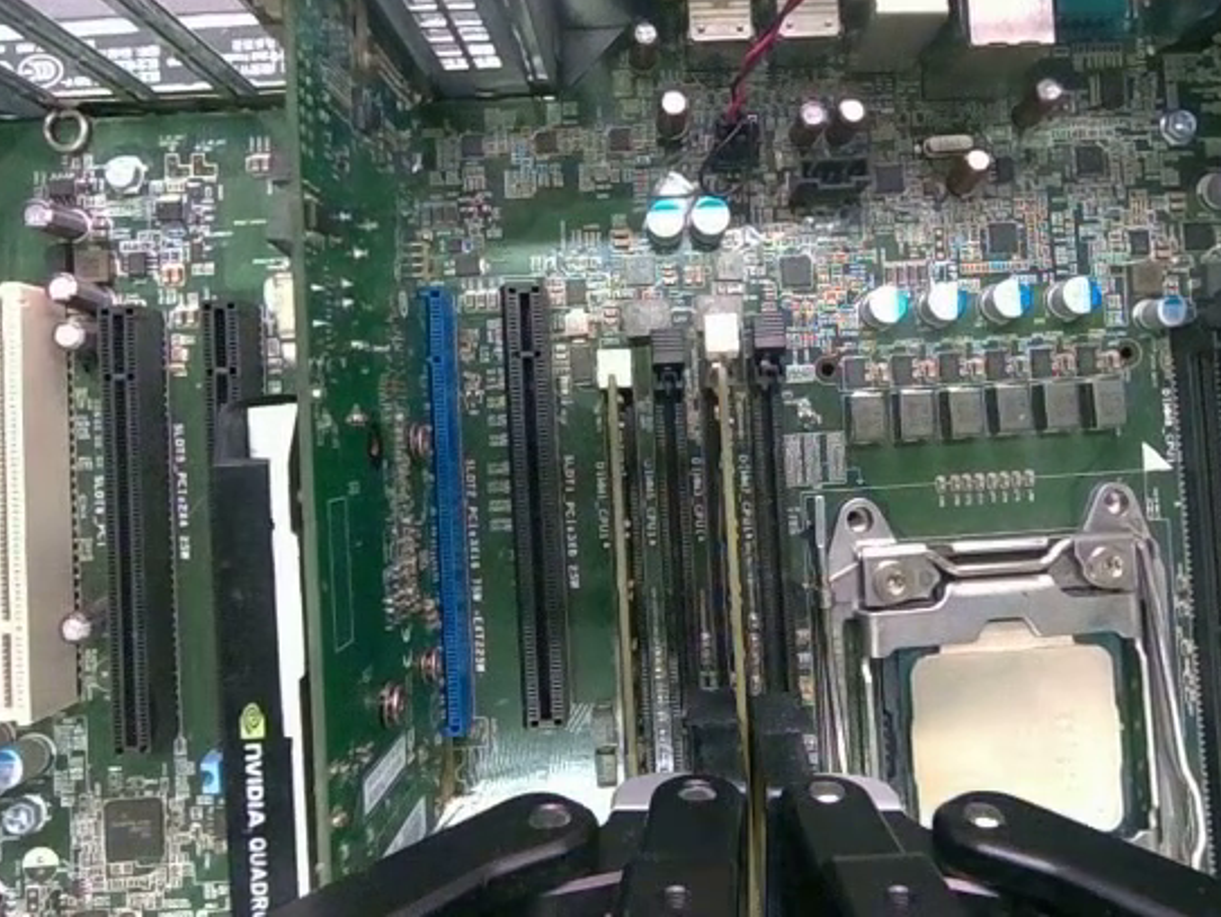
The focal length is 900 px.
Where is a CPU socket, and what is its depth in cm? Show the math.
Position in the image: (1019, 672)
Endpoints: (820, 693), (1178, 674)
Size in pixels = sqrt((1178 - 820)^2 + (693 - 674)^2) = 359 px
Real size: about 7.6 cm
Distance = focal length * real size / size in pixels = 900 * 7.6 / 359 = 19.1 cm
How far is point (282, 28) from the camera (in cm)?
12.4
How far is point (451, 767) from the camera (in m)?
0.18
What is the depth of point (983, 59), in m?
0.17
